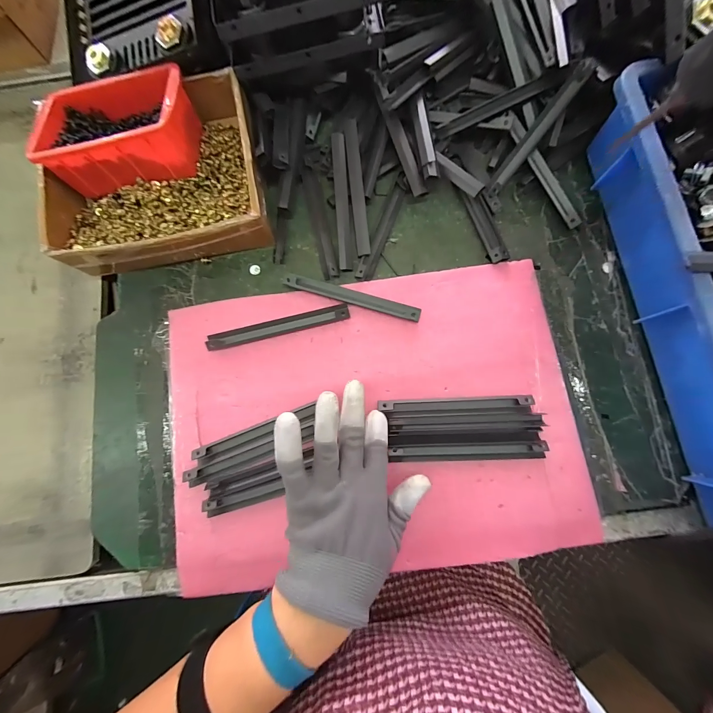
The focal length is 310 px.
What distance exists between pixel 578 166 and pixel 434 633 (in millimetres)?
491

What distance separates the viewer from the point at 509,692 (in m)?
0.198

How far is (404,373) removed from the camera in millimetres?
315

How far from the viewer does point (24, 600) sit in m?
0.302

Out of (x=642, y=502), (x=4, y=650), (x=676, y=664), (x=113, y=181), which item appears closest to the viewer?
(x=642, y=502)

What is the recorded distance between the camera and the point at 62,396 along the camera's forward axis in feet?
1.099

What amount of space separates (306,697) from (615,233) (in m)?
0.494

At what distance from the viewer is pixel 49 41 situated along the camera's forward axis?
15.96 inches

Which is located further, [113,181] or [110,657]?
[110,657]

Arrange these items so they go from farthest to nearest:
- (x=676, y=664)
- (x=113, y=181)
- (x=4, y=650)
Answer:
1. (x=676, y=664)
2. (x=4, y=650)
3. (x=113, y=181)

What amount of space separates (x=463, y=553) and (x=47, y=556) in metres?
0.398

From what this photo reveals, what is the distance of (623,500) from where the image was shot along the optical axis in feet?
0.953

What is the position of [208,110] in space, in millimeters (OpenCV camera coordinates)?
(-167, -278, 353)

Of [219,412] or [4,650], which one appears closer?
[219,412]

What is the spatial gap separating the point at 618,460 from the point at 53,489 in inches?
22.11

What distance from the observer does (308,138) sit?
0.358 metres

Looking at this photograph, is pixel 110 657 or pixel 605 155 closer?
pixel 605 155

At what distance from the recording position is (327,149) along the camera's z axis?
34.3 centimetres

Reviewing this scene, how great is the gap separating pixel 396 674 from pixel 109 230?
454 mm

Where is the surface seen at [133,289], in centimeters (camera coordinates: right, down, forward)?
(-24.7, -7.4, 34.5)

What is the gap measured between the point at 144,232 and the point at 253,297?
121 mm

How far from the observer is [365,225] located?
33.5 cm

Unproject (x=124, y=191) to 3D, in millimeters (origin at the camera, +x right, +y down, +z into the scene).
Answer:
(-239, -171, 322)
